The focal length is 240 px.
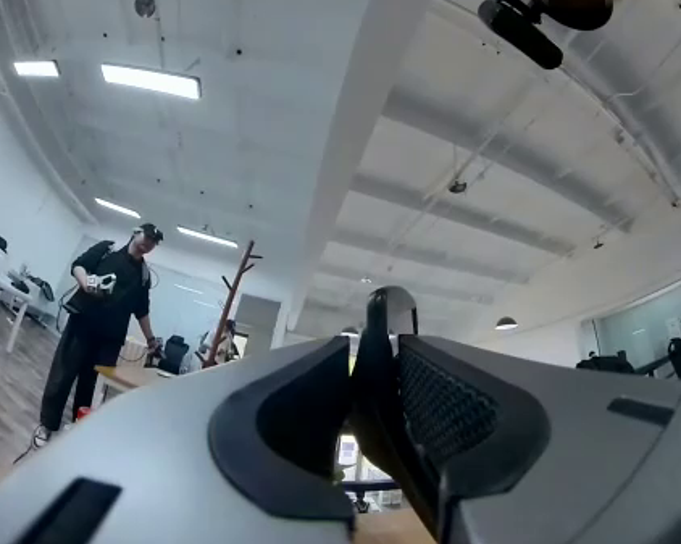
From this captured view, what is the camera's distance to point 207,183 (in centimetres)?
415.3

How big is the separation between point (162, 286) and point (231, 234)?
79.29 inches

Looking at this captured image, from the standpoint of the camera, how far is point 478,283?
5.98 metres

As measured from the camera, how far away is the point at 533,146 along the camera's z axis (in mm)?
2274

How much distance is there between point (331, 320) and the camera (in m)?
7.59

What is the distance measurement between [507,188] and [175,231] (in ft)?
23.06

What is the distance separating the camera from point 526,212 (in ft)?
11.51

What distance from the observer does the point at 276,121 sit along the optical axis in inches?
107.71

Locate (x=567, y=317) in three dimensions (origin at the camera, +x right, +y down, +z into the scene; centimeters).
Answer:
(530.5, 136.4, 450.8)

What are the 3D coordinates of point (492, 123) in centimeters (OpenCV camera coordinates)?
(176.3, -167.6, 215.0)

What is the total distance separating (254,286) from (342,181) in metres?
4.81

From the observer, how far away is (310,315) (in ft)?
24.67

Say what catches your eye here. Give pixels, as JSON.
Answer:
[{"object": "calculator", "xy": [383, 376]}, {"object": "person", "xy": [99, 312]}]

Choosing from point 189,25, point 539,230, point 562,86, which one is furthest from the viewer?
point 539,230

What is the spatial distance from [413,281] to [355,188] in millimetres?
3601

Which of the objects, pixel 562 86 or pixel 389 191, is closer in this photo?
pixel 562 86

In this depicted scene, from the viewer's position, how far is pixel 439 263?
17.068 ft

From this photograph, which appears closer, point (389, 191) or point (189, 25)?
point (189, 25)
